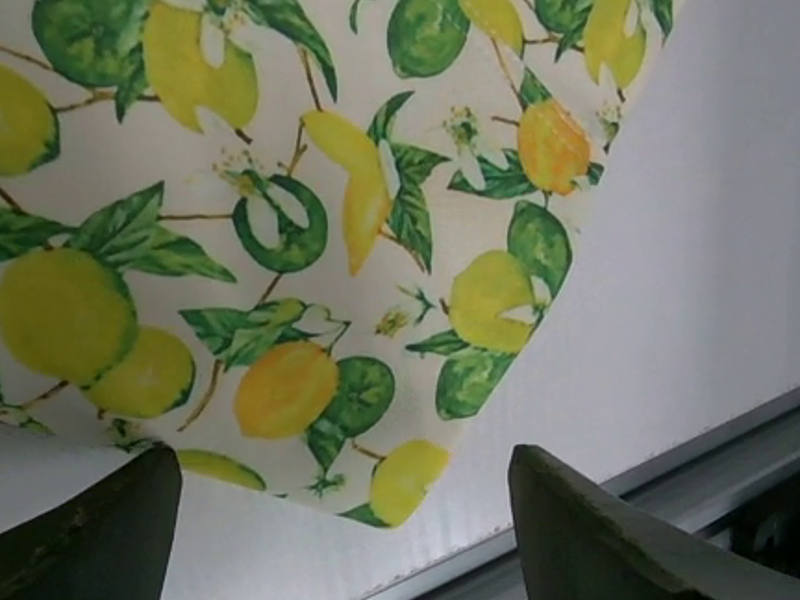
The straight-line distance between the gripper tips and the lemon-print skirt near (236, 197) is fifty-seven millimetres.
